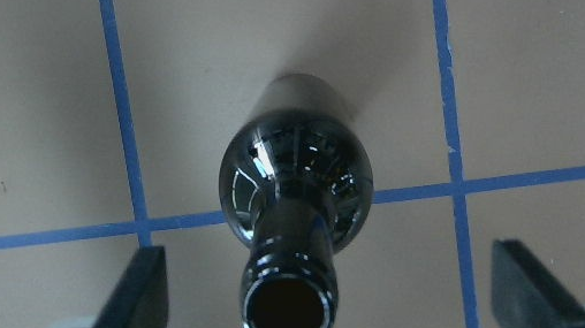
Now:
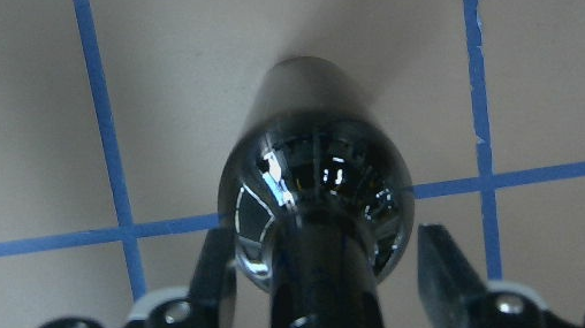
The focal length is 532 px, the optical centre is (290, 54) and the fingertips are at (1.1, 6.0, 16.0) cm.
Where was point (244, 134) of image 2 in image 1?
[240, 129]
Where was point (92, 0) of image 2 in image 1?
[119, 23]
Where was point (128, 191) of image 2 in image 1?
[144, 190]
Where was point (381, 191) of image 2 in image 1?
[346, 175]
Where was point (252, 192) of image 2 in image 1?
[245, 171]
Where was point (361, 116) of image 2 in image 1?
[337, 119]
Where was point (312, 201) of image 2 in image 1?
[290, 175]
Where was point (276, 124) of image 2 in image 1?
[266, 120]
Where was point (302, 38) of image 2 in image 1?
[297, 58]
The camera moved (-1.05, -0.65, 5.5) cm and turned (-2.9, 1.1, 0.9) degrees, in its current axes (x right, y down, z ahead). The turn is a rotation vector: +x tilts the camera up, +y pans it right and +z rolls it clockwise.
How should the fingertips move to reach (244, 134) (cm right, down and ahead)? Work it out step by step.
Match in image 1: (240, 129)
Lens distortion: small
Corrected for the turn = (240, 129) rotated by (2.9, -1.1, -0.9) degrees = (231, 103)
Disparity in y = 103 - 134 = -31 px
Pixels from centre = 103 - 54 = 49 px
Depth = (focal length × move down - pixels from centre × move ahead) / disparity = (532 × (-0.65) - 49 × 5.5) / (-31) = (-345.8 - 269.5) / (-31) = -615.3 / (-31) = 19.8 cm
Right of the camera = (x - centre x) × depth / focal length = (244 - 290) × 19.8 / 532 = -1.7 cm
Down from the camera = (y - centre y) × depth / focal length = (134 - 54) × 19.8 / 532 = 3.0 cm
From the fingertips = (right, down, depth) - fingertips = (-1.7, 3.0, 19.8) - (1.1, 6.0, 16.0) = (-2.8, -3.0, 3.8) cm
Between the fingers? no
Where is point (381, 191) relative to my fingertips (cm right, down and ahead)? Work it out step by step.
Match in image 1: (346, 175)
Lens distortion: small
Corrected for the turn = (346, 175) rotated by (2.9, -1.1, -0.9) degrees = (337, 146)
Disparity in y = 146 - 191 = -45 px
Pixels from centre = 146 - 54 = 92 px
Depth = (focal length × move down - pixels from centre × move ahead) / disparity = (532 × (-0.65) - 92 × 5.5) / (-45) = (-345.8 - 506) / (-45) = -851.8 / (-45) = 18.9 cm
Right of the camera = (x - centre x) × depth / focal length = (381 - 290) × 18.9 / 532 = 3.2 cm
Down from the camera = (y - centre y) × depth / focal length = (191 - 54) × 18.9 / 532 = 4.9 cm
From the fingertips = (right, down, depth) - fingertips = (3.2, 4.9, 18.9) - (1.1, 6.0, 16.0) = (2.1, -1.1, 2.9) cm
Between the fingers? no
